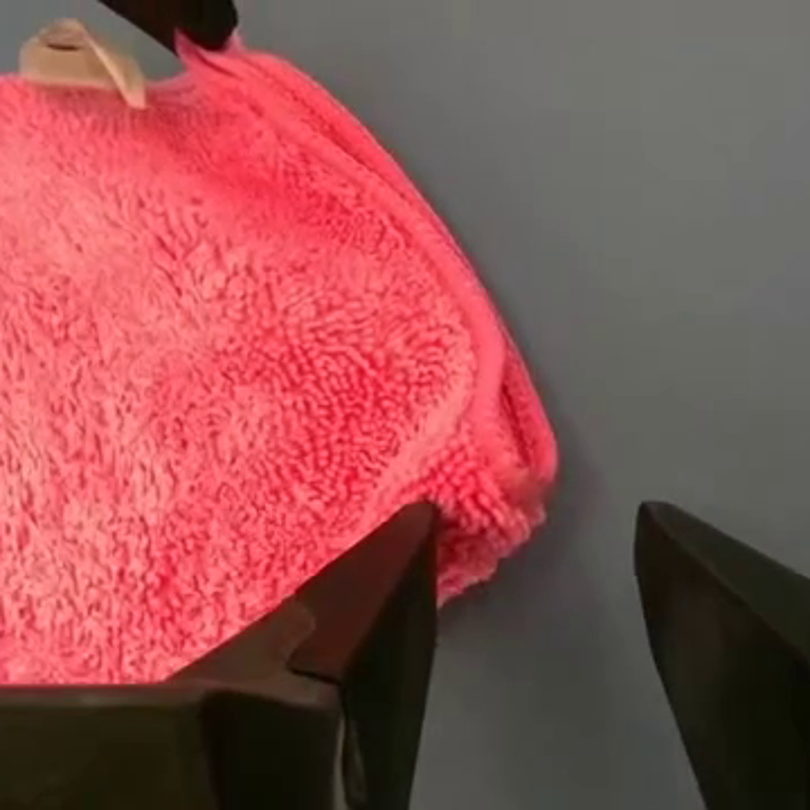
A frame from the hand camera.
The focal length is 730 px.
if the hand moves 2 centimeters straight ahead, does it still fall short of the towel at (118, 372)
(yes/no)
yes
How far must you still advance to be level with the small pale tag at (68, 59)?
8.1 centimeters
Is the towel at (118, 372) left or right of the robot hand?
left
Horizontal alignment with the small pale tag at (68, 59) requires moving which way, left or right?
left
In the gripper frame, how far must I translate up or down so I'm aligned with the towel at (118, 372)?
up: 1.2 centimeters
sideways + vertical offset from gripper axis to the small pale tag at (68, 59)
left: 9.9 centimeters and up: 7.5 centimeters
